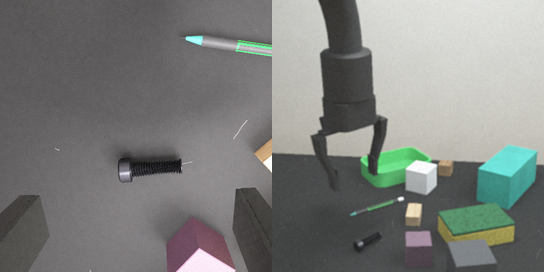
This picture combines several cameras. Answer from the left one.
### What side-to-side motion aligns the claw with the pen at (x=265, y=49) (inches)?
right by 3.0

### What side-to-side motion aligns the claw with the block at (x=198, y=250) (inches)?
right by 1.3

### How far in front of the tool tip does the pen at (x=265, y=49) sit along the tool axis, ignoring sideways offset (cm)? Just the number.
10.1

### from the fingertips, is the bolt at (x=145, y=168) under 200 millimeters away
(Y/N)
Y.

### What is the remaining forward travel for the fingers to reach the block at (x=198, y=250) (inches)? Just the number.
2.5

